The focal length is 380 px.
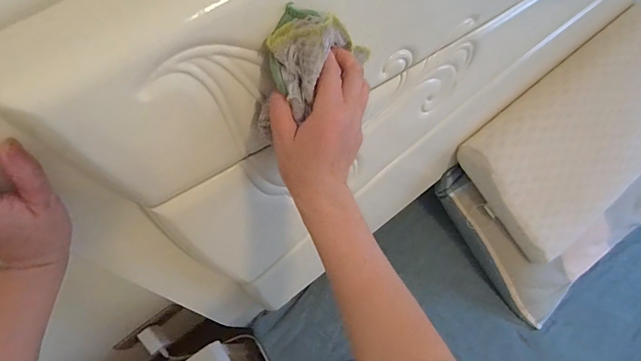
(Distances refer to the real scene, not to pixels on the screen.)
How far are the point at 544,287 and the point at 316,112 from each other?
746 millimetres

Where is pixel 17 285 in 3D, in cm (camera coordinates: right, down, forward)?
(-23.4, 8.2, 30.7)

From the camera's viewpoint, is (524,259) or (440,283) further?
(440,283)

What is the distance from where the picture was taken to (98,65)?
260 millimetres

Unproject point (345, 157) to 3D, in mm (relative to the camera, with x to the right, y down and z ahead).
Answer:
(24, -20, 339)

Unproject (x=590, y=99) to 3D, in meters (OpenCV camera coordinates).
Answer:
(0.557, -0.168, 0.740)

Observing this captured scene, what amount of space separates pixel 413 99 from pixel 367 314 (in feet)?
1.068

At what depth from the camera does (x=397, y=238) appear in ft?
3.147

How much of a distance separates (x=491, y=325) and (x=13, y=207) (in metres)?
0.873

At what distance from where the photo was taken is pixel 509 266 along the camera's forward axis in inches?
31.53

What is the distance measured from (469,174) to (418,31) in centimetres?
41.9

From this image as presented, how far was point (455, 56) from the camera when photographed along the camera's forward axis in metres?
0.522

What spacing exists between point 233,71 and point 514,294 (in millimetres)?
793

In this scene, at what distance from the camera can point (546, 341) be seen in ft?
2.728

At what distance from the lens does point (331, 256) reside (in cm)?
33.5

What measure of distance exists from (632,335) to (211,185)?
3.280 ft

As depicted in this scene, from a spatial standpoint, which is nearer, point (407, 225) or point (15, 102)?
point (15, 102)

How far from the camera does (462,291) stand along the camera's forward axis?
2.840ft

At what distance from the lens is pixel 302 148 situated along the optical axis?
0.322 meters

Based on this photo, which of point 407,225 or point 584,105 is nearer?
point 584,105

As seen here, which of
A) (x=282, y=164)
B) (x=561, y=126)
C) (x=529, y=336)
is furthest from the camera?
(x=529, y=336)

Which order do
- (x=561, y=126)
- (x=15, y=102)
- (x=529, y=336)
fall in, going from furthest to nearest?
(x=529, y=336) > (x=561, y=126) > (x=15, y=102)

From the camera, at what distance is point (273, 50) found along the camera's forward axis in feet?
1.005
